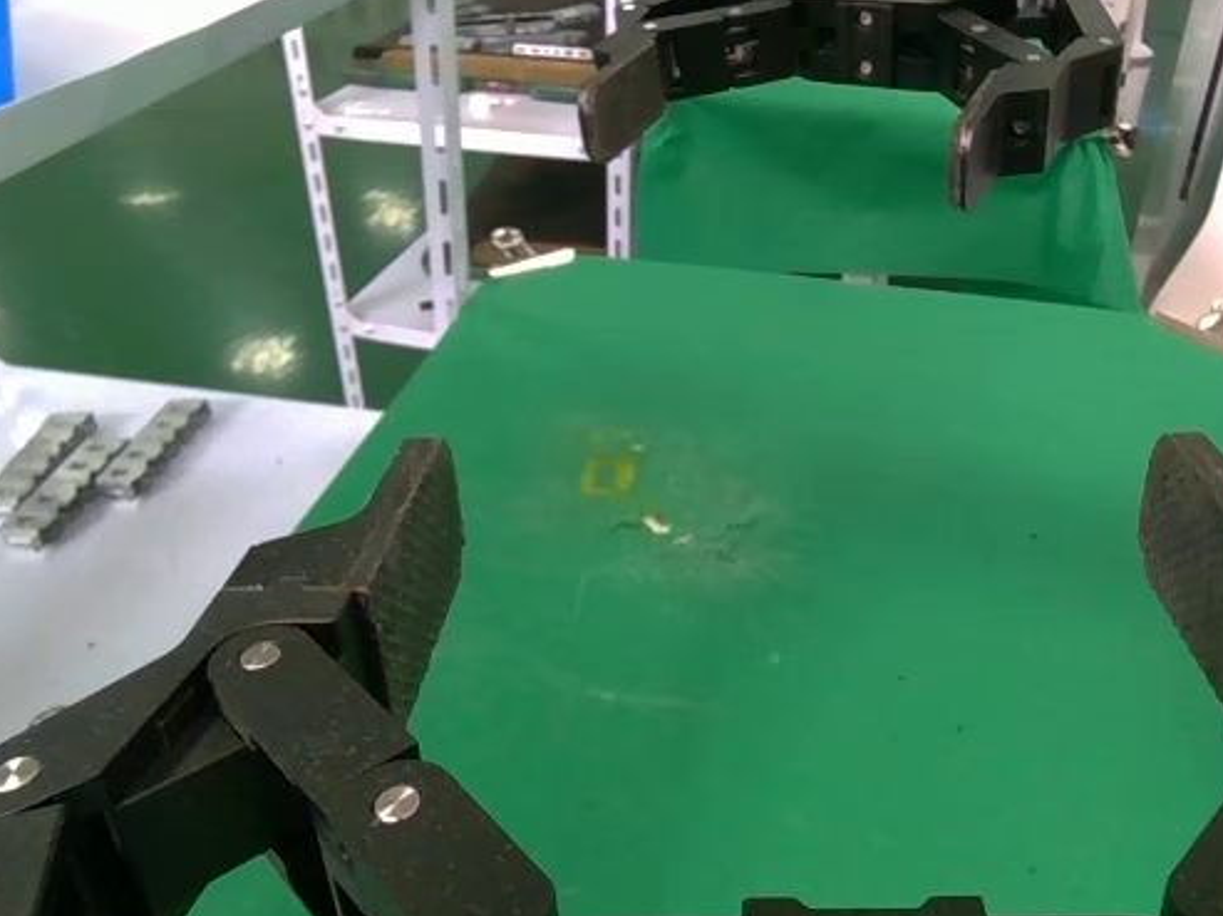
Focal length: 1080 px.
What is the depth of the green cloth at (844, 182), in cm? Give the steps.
True size ≈ 54.8 cm
Opposite edges: (641, 160), (1120, 212)
Size in pixels = √((1120 − 641)² + (212 − 160)²) = 482 px
Distance = focal length × true size ÷ size in pixels = 1080 × 54.8 ÷ 482 = 122.8 cm
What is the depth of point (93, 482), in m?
0.754
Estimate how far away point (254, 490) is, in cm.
76.8
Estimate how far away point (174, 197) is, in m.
2.639
